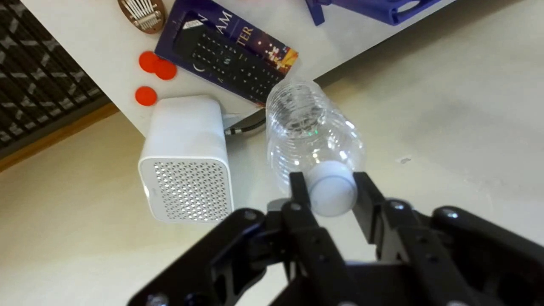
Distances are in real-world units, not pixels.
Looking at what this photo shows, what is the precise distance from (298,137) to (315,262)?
0.406 ft

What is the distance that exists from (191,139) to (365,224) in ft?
0.921

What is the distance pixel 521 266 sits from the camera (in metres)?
0.095

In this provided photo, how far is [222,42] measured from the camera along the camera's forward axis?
0.435 m

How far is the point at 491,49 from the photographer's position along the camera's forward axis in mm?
493

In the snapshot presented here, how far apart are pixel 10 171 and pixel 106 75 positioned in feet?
3.196

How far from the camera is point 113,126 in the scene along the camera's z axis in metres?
1.058

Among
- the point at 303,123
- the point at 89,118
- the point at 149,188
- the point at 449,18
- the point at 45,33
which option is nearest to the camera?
the point at 303,123

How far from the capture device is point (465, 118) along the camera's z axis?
41.7cm

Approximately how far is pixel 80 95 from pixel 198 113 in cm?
92.9

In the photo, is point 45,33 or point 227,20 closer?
point 227,20

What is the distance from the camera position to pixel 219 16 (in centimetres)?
43.9

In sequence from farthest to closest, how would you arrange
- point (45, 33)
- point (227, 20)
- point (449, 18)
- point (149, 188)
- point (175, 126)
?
point (45, 33) → point (449, 18) → point (227, 20) → point (175, 126) → point (149, 188)

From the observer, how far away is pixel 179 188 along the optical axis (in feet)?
1.216

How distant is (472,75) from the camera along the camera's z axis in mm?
472

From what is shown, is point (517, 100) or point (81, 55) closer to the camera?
point (517, 100)

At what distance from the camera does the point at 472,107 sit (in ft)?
1.399

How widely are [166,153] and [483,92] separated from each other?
0.432m

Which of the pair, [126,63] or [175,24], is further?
[126,63]

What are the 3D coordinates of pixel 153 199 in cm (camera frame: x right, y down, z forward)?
(-14.8, 5.4, 38.3)

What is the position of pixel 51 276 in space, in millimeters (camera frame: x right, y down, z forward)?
(-401, 217, 562)

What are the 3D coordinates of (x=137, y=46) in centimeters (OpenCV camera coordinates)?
(-20.2, -16.1, 46.0)

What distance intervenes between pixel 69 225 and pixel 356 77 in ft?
2.219
